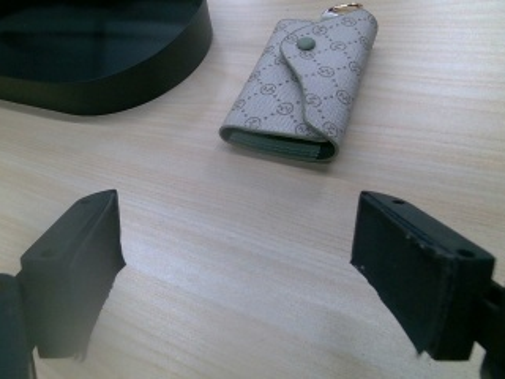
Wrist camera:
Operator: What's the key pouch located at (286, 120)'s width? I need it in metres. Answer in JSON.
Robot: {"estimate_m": 0.060}
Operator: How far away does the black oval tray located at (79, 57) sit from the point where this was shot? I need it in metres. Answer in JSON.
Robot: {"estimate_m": 0.292}
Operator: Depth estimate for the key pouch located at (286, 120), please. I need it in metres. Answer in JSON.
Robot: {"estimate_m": 0.176}
